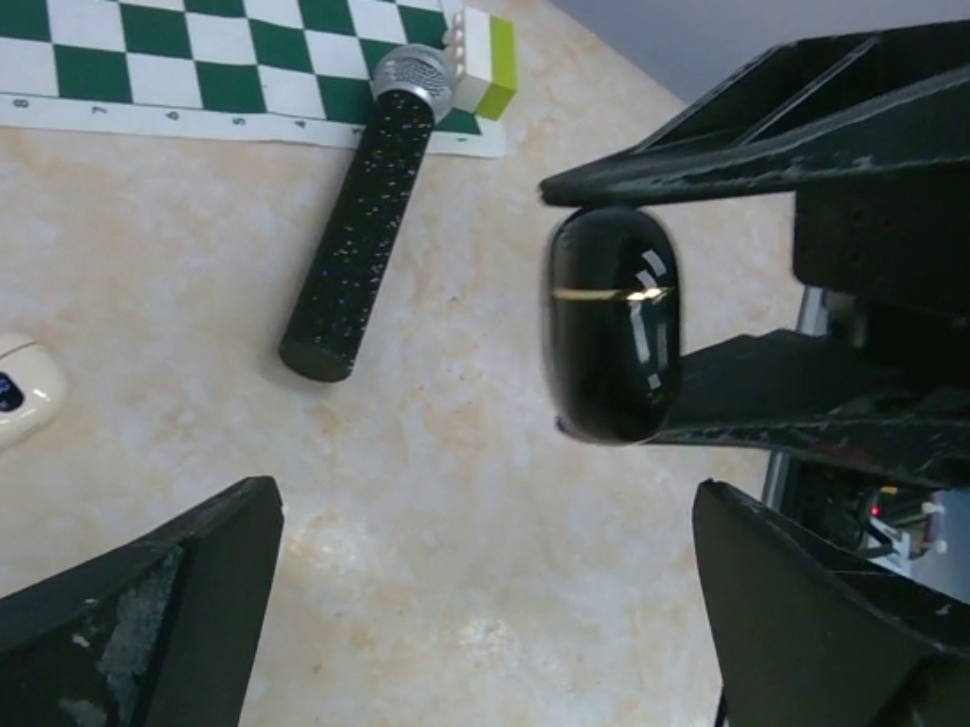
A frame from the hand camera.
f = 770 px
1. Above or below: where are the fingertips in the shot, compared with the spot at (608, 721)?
In the shot, the fingertips are above the spot at (608, 721).
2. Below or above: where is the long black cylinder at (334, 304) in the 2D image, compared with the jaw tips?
The long black cylinder at (334, 304) appears above the jaw tips in the 2D image.
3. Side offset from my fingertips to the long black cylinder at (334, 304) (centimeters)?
Close to 7.6 cm left.
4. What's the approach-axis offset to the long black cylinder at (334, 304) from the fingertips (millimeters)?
Approx. 211 mm.
